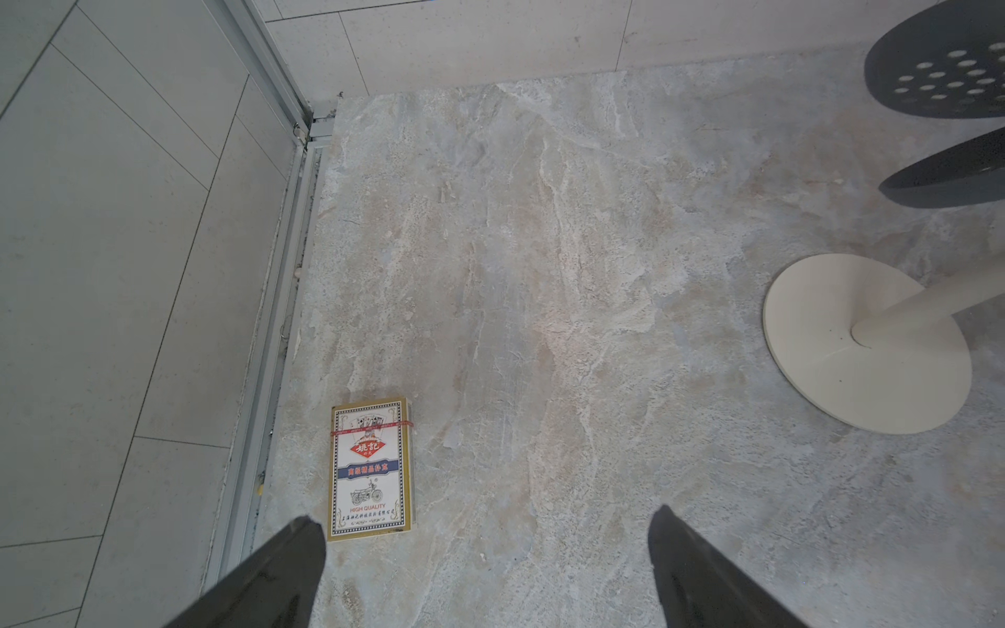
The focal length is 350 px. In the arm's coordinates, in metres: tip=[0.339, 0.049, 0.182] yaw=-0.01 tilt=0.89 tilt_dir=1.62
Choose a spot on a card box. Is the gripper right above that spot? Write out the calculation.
Card box: at (371, 468)
Spot straight below the gripper: (505, 508)
Gap right in the image ≈ -0.094 m
Gap up in the image ≈ 0.025 m
Image right, in the arm's axes = (cos(yaw), sin(yaw)) = (cos(-0.01), sin(-0.01)) = (1.000, -0.010)
Image up, in the arm's axes = (-sin(yaw), cos(yaw)) = (0.010, 1.000)
Move = gap right × image right + gap up × image up = -0.094 × (1.000, -0.010) + 0.025 × (0.010, 1.000) = (-0.094, 0.026) m
Goal = tip + move = (0.339, 0.049) + (-0.094, 0.026) = (0.245, 0.075) m
Distance to move = √((-0.094)² + 0.026²) = 0.098 m
Lined up (within 0.02 m)? 0.098 ≥ 0.02, so no
